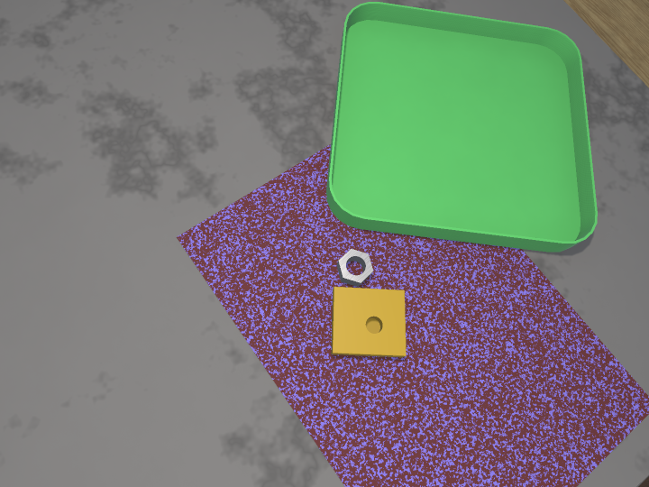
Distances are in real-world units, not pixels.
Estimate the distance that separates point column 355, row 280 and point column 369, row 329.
0.051 metres

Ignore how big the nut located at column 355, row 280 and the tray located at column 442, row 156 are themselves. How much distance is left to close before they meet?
0.031 metres

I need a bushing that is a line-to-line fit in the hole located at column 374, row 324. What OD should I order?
0.017 metres

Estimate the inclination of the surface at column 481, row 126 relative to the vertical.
90 degrees

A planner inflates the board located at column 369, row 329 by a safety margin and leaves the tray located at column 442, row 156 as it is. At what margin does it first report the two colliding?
0.066 metres

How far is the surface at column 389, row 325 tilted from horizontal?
0 degrees

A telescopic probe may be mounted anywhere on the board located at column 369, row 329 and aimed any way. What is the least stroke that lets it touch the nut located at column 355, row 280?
0.004 metres

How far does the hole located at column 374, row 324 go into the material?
0.012 metres

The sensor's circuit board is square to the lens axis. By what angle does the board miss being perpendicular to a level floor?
70 degrees

